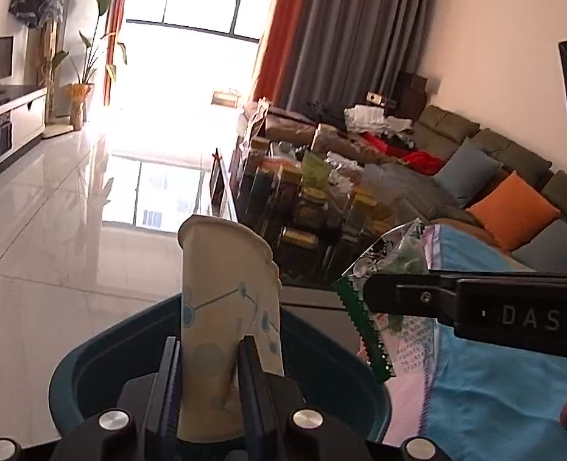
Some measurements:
lens-to-surface at column 48, row 285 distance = 3.8 feet
lens-to-surface at column 134, row 8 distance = 10.4 feet
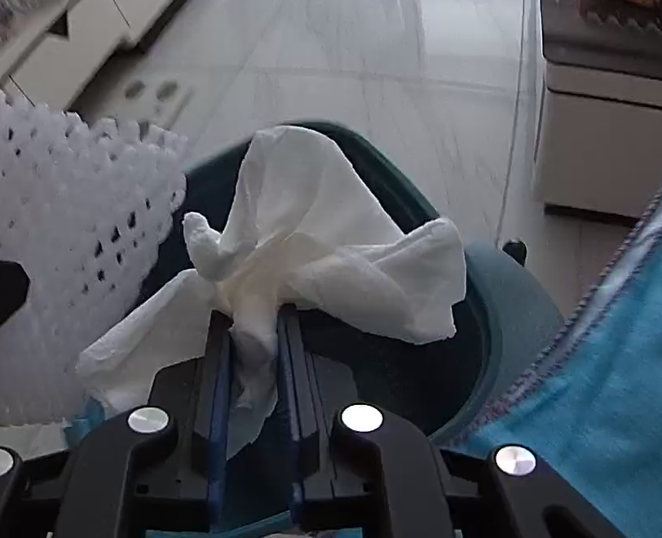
lens-to-surface at column 469, row 35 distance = 4.3 feet
lens-to-surface at column 610, row 9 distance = 2.2 feet
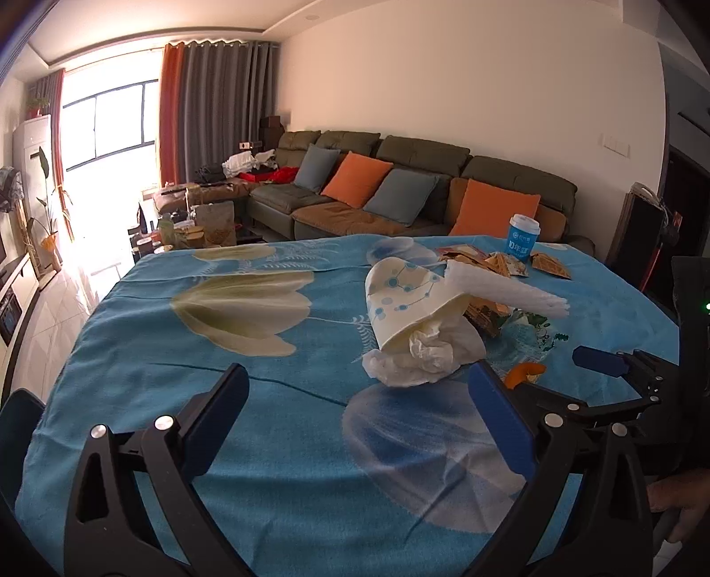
lens-to-surface at column 278, row 293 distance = 0.9 feet
lens-to-surface at column 330, row 350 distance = 0.7 feet
